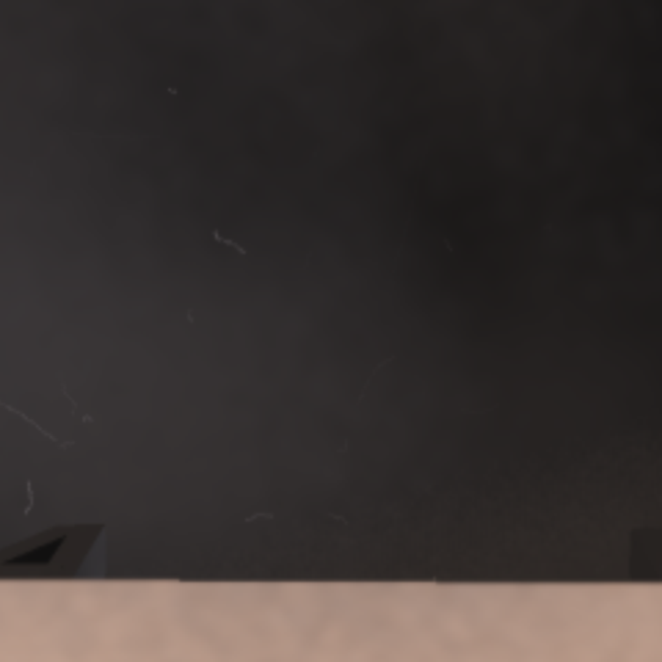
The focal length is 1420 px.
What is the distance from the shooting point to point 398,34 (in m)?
0.149

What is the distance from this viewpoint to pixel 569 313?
159mm

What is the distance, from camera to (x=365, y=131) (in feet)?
0.500

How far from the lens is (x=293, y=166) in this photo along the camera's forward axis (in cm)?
15.4

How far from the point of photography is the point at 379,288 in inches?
6.21

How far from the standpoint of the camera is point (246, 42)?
15.0 cm

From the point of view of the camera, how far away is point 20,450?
163 mm
